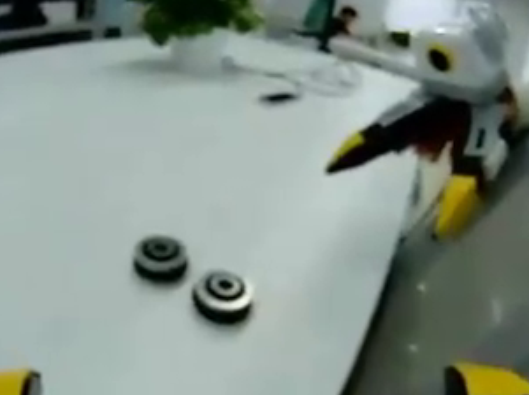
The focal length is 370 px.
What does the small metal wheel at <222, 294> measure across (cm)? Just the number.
4.1
